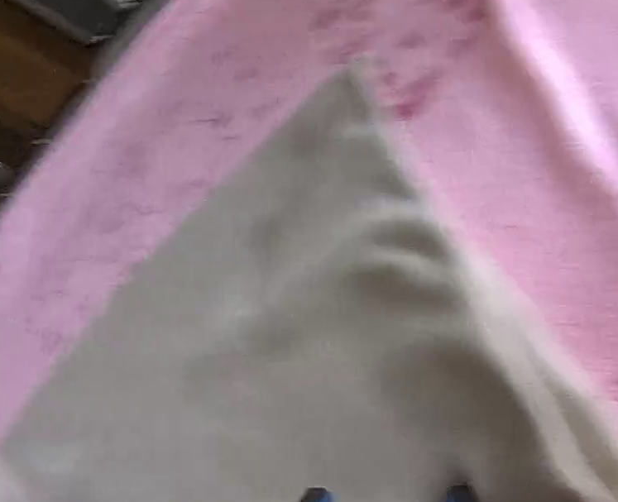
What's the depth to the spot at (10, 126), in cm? 225.1 cm.
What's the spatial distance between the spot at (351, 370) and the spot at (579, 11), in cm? 15.2 cm.
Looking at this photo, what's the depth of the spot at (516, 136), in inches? 7.6 in.
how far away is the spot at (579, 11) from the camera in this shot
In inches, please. 7.7 in.
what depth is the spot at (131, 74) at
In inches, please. 20.4 in.
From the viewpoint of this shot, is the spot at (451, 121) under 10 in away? Yes.
